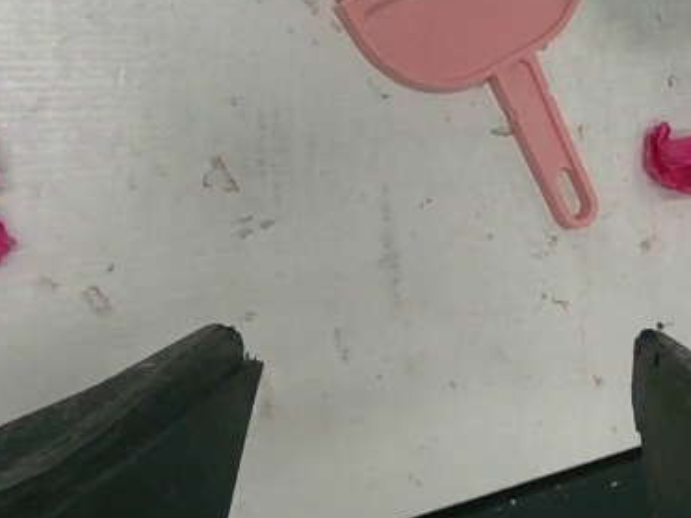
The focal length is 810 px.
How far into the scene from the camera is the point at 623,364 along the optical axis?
1.219ft

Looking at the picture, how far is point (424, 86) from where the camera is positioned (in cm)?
32.8

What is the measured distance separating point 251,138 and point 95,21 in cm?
6.4

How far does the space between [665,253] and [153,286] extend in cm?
23.9

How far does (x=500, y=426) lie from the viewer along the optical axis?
13.71 inches

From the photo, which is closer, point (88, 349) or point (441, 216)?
point (88, 349)

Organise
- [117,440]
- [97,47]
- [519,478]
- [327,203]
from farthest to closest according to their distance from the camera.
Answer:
[519,478] → [327,203] → [97,47] → [117,440]

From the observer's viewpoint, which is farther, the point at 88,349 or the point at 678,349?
the point at 88,349

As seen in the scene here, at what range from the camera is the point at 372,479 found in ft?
1.076

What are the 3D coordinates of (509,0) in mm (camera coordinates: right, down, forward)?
(71, -111, 339)

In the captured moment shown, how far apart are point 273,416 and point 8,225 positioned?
0.113 m

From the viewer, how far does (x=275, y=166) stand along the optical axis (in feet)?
1.011

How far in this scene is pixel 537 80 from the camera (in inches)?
13.62

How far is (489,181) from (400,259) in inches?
2.11

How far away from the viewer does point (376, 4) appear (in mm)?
318

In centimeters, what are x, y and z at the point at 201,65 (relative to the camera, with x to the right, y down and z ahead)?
(-5.0, -6.9, 29.7)

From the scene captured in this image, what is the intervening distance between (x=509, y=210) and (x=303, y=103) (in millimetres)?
101

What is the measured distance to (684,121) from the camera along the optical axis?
1.246 ft

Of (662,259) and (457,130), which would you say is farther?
(662,259)

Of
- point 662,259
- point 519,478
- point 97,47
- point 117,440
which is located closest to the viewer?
point 117,440

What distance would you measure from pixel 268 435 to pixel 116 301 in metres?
0.075

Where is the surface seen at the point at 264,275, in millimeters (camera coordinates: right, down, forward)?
(-29, 6, 309)

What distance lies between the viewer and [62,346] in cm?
28.5
